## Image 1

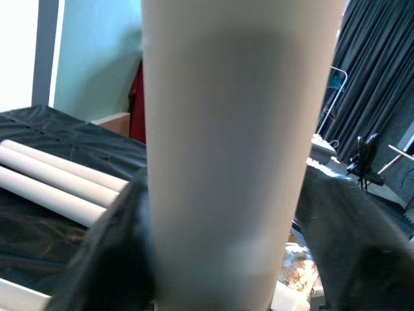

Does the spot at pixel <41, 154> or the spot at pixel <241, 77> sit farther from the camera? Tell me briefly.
That would be the spot at pixel <41, 154>.
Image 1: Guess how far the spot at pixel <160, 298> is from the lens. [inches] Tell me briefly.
The depth is 2.6 in.
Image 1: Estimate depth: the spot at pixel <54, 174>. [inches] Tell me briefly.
Depth: 16.7 in.
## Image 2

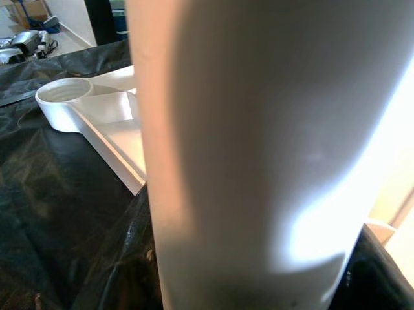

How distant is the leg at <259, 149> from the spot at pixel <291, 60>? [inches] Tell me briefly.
That's roughly 0.6 in.
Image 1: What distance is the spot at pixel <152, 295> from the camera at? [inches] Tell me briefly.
2.6 in or so.
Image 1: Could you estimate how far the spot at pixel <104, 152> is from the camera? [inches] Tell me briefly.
I'd say 24.9 in.
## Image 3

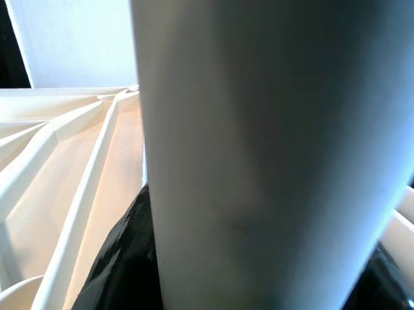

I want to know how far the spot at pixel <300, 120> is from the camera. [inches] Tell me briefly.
Roughly 1.8 in.
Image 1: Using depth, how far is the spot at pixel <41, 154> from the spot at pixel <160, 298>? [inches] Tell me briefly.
Best guess: 19.0 in.
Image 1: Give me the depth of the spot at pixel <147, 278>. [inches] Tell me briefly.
2.5 in, roughly.
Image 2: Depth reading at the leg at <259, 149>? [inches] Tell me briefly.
About 1.9 in from the camera.
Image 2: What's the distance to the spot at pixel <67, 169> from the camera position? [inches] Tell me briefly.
Somewhere near 10.0 in.
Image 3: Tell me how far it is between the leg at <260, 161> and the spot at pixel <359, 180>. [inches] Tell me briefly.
Around 0.8 in.
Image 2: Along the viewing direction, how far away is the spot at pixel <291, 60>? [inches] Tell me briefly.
Approximately 1.7 in.
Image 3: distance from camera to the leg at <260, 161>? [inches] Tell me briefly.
That's 1.9 in.
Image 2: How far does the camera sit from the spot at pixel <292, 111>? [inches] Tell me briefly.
Around 1.8 in.
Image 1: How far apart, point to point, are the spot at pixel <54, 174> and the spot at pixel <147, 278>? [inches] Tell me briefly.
Just about 17.0 in.
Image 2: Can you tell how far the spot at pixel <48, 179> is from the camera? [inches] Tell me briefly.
Maybe 9.5 in.
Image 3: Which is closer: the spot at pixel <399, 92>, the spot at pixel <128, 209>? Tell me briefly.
Should be the spot at pixel <399, 92>.
